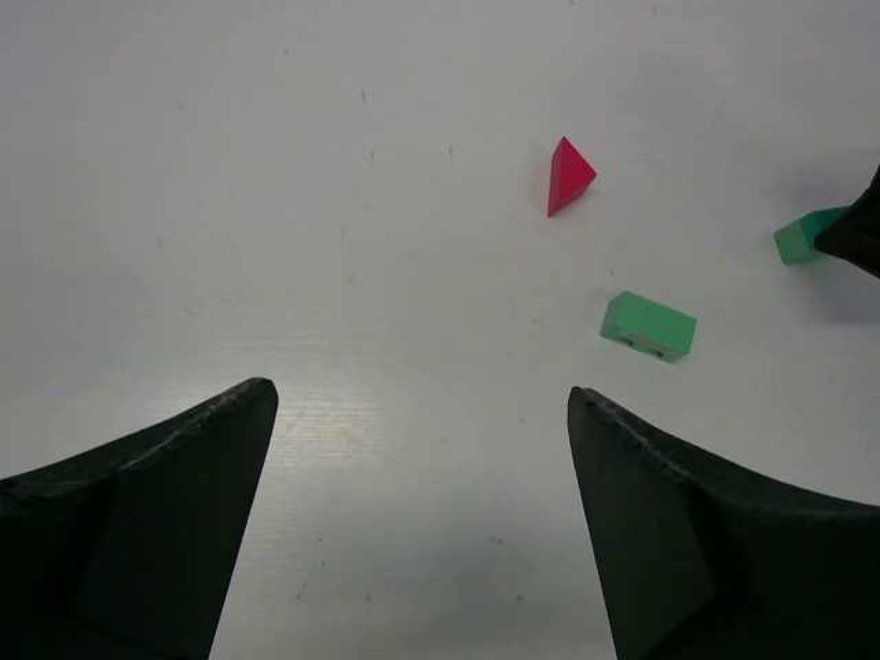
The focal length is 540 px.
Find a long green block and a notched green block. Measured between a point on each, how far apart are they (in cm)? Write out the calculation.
Long green block: at (795, 239), depth ≈ 44.0 cm
Notched green block: at (637, 322), depth ≈ 39.0 cm
Gap in the image plane ≈ 16.5 cm
Depth gap = 44.0 − 39.0 = 5.0 cm
Distance = √(gap in the image plane² + depth gap²) = √(16.5² + 5.0²) = 17.2 cm
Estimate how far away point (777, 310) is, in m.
0.444
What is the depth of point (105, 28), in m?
0.424
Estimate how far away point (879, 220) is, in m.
0.358
